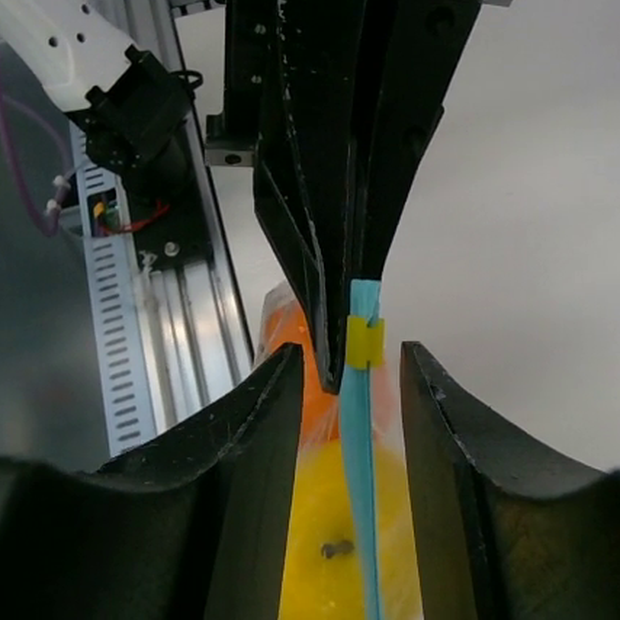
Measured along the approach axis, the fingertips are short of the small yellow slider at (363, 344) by 0.5 inches.
